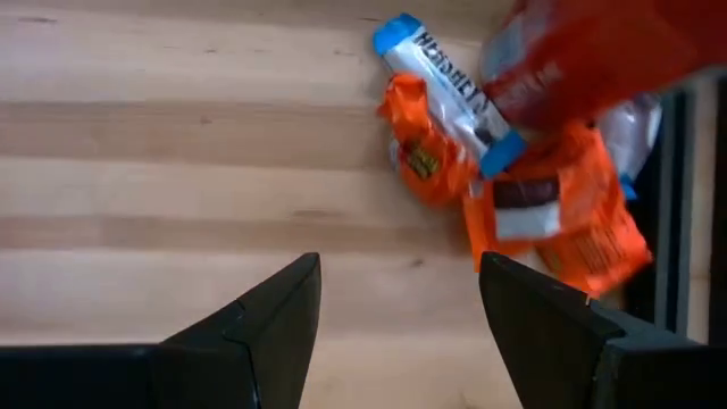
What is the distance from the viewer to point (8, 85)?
0.566 feet

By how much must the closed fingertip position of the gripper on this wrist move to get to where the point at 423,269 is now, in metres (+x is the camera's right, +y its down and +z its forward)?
(0.017, 0.016, 0.086)

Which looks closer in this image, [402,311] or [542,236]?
[542,236]

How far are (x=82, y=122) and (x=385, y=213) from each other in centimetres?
15.5

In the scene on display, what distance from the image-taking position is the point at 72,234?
177 mm

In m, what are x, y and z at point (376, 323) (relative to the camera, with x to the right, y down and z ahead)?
(0.003, 0.062, 0.193)

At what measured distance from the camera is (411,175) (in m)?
0.18

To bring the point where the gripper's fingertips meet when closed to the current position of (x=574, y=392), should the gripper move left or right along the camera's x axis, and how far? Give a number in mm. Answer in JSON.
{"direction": "right", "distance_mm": 26}

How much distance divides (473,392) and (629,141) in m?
0.15

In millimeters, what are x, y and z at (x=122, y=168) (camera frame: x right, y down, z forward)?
(-122, -18, 179)

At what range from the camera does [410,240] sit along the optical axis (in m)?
0.19

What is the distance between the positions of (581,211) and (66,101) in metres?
0.25

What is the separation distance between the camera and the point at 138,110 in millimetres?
179

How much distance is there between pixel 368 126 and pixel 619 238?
0.14 metres

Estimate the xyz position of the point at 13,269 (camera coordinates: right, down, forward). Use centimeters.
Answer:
(-17.1, 3.1, 17.5)

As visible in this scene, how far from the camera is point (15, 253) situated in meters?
0.17

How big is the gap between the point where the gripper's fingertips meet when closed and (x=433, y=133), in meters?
0.08

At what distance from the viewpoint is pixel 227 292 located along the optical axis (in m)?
0.18

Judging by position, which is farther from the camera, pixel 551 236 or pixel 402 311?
pixel 402 311

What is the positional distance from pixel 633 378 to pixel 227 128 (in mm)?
182

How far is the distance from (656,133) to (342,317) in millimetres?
188

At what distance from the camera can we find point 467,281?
198 mm

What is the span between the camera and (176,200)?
18.2cm

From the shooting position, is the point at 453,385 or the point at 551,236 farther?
the point at 453,385

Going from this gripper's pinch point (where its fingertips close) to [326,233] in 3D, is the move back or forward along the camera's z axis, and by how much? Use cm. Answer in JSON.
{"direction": "forward", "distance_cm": 8.1}
